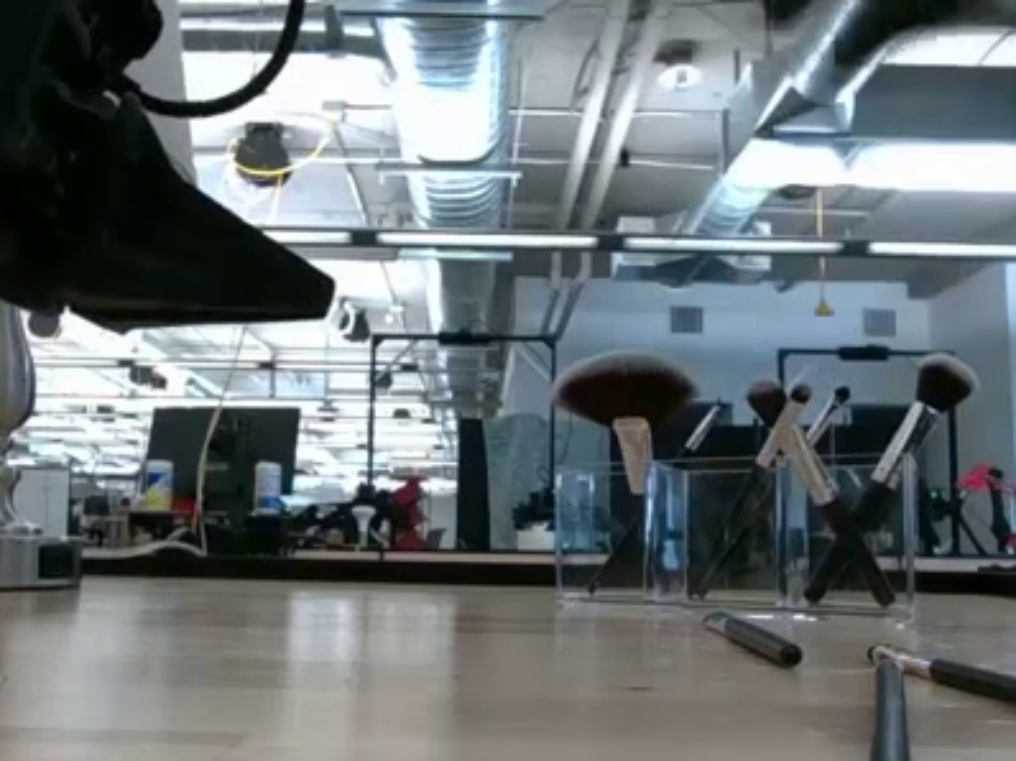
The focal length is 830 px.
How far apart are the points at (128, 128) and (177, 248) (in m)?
0.036
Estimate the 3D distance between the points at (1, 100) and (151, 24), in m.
0.132
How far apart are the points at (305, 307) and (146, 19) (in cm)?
11.6
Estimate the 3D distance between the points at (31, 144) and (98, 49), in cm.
8.3
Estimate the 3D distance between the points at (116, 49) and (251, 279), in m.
0.097
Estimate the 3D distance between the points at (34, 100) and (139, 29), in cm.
6.3
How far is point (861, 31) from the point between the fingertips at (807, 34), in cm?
2.0
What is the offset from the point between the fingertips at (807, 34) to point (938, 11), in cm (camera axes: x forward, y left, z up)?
-1.5, -3.9, 0.0
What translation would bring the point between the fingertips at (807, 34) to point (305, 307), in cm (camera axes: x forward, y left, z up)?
-3.8, 17.6, -10.6
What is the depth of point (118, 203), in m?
0.239
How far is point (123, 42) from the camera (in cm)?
27.8
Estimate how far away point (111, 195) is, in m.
0.230
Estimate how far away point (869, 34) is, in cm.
30.1
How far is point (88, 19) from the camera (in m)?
0.250
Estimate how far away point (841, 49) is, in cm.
31.0
